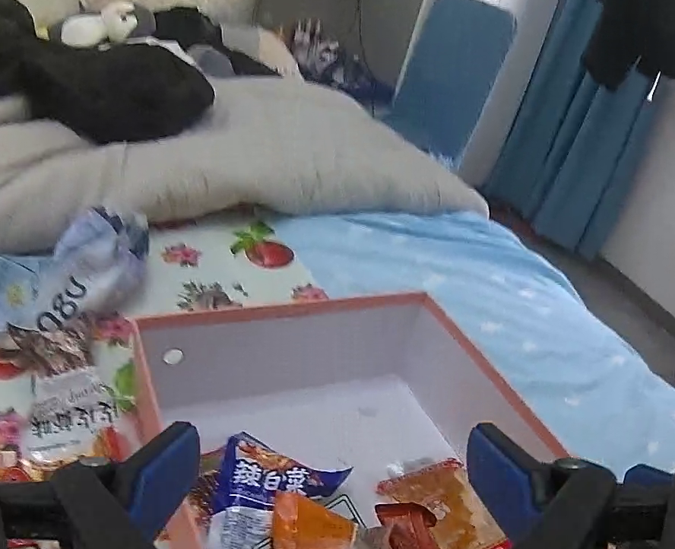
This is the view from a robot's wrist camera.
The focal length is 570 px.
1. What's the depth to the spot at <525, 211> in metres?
2.46 m or so.
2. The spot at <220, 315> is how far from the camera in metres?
I'd estimate 0.49 m.
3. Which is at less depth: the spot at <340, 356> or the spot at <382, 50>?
The spot at <340, 356> is the nearer one.
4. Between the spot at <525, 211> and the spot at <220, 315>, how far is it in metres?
Close to 2.20 m.
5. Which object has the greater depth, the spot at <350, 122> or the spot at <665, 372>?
The spot at <665, 372>, by depth.
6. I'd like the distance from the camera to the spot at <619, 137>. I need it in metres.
Roughly 2.06 m from the viewpoint.
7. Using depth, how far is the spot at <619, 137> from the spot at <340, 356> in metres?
Estimated: 1.96 m.
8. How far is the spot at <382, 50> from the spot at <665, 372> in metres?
About 1.60 m.
